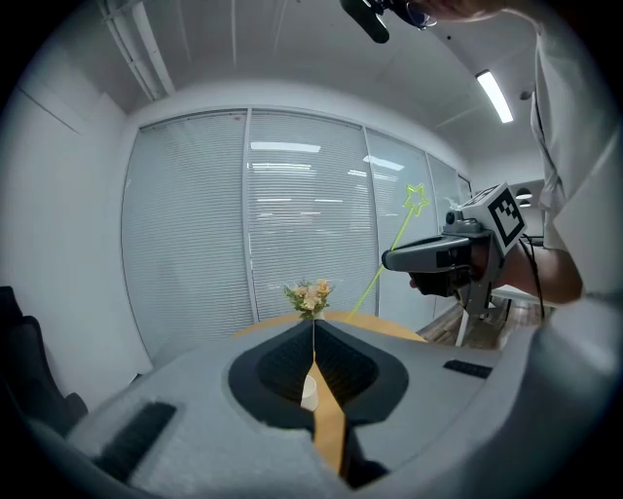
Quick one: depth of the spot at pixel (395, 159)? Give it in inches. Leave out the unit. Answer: 51.9
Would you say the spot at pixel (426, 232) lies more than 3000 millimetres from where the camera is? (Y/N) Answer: N
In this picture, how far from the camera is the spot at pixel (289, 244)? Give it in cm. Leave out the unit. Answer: 102.5
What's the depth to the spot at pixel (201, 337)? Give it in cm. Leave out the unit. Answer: 85.9
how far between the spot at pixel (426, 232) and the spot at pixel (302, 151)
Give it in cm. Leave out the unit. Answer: 158.5
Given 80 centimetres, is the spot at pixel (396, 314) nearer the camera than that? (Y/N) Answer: N
